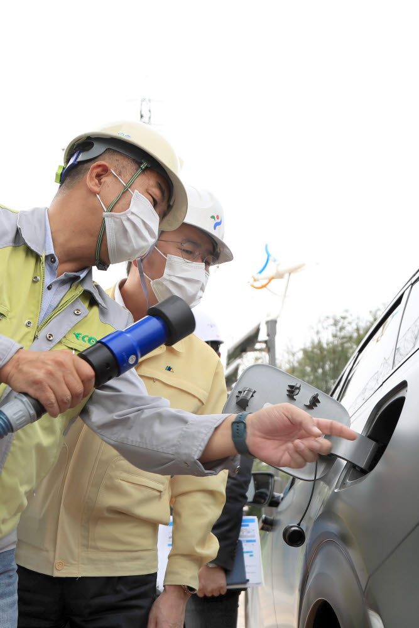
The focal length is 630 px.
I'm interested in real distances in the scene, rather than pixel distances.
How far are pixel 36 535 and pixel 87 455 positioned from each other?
1.02 feet

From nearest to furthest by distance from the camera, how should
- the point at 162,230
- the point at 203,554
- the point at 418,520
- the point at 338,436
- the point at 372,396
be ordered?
the point at 418,520 < the point at 338,436 < the point at 372,396 < the point at 203,554 < the point at 162,230

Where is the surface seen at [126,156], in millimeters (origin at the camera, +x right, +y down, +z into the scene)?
(-276, -525, 2113)

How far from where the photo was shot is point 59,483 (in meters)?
2.23

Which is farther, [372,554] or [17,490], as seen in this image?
[17,490]

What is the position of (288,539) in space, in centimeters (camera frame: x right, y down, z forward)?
(24, 68, 192)

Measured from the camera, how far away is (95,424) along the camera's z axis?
1894 mm

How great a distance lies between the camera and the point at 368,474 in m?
1.47

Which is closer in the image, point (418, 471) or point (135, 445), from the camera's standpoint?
point (418, 471)

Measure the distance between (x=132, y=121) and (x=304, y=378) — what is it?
22.4 meters

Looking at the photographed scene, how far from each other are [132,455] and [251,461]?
1500 millimetres

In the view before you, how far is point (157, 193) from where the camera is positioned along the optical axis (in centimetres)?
217

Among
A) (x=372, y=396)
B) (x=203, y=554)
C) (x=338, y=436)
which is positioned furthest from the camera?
(x=203, y=554)

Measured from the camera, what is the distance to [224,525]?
321 cm

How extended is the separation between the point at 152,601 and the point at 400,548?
4.52ft

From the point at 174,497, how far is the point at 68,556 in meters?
0.53

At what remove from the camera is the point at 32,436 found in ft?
5.66

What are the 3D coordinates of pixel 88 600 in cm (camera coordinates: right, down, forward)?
(-40, 94, 209)

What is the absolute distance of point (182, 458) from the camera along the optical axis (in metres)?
1.76

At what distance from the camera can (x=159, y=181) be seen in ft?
7.15

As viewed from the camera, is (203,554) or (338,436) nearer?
(338,436)

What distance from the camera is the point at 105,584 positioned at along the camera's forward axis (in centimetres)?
213

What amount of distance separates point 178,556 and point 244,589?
101 cm
